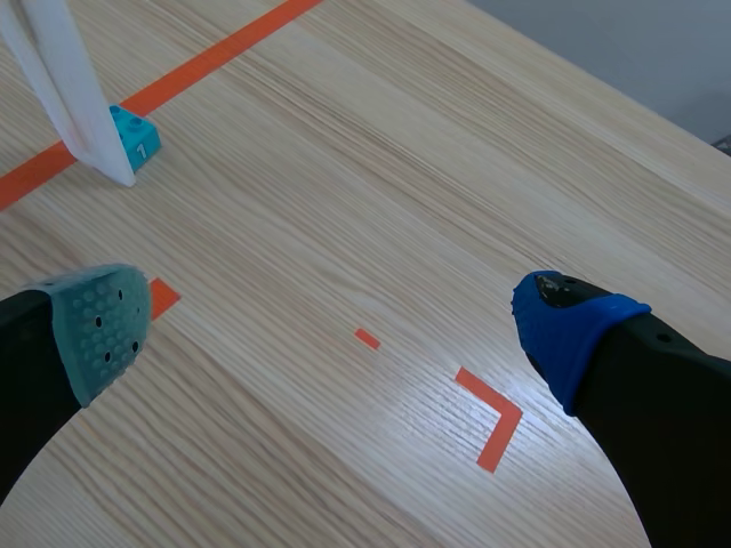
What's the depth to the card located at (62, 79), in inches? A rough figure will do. Roughly 8 in.
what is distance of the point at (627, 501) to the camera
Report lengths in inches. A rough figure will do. Approximately 10 in.
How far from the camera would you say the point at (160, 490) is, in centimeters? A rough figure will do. About 21 cm.
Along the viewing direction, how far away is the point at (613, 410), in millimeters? Depth: 84 mm.
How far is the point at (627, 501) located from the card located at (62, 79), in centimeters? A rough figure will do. I get 37 cm.
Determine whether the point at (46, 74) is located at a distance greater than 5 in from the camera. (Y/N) Y
